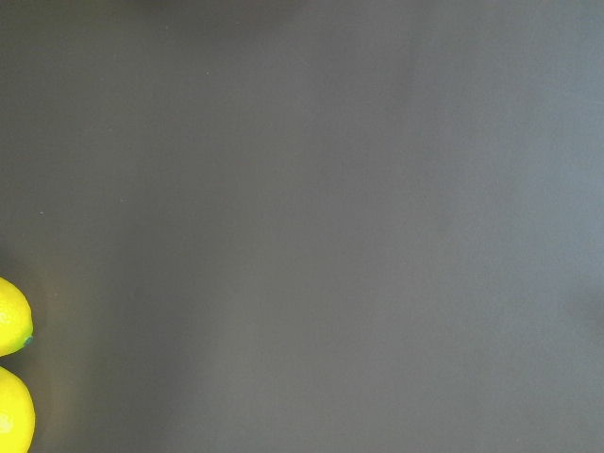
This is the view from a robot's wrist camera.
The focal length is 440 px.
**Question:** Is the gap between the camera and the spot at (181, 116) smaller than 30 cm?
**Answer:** no

